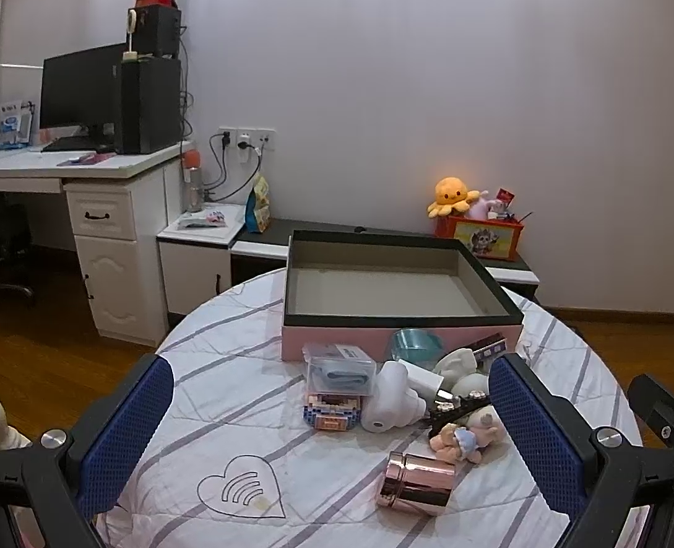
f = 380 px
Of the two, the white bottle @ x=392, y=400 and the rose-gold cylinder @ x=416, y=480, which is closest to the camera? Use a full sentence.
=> Weighing the white bottle @ x=392, y=400 against the rose-gold cylinder @ x=416, y=480 for camera distance, the nearer is the rose-gold cylinder.
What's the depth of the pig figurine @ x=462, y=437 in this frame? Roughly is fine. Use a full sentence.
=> From where the picture was taken, the pig figurine @ x=462, y=437 is about 0.30m away.
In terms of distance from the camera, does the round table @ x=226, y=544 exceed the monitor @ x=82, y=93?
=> Nope.
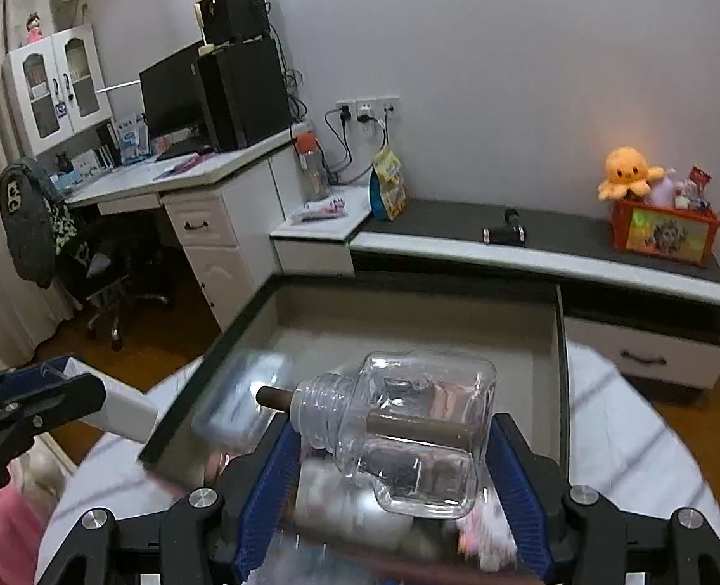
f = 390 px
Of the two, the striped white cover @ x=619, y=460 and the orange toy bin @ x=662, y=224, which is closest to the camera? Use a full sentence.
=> Weighing the striped white cover @ x=619, y=460 against the orange toy bin @ x=662, y=224 for camera distance, the nearer is the striped white cover.
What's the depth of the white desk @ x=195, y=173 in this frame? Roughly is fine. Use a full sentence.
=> From where the picture was taken, the white desk @ x=195, y=173 is about 1.08m away.
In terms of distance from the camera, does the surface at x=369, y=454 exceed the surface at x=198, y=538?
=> Yep.
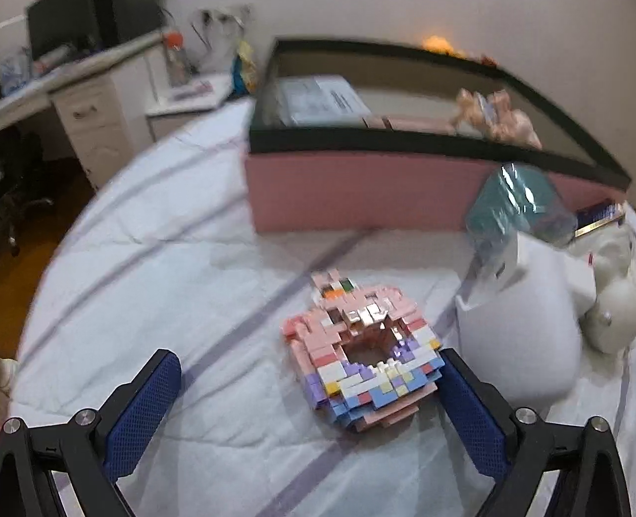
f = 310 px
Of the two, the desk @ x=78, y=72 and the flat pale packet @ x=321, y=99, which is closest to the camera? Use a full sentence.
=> Weighing the desk @ x=78, y=72 against the flat pale packet @ x=321, y=99 for camera distance, the nearer is the flat pale packet.
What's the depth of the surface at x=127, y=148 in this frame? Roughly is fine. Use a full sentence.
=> From where the picture was taken, the surface at x=127, y=148 is about 0.89m away.
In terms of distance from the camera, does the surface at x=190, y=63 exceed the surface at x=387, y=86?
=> Yep.
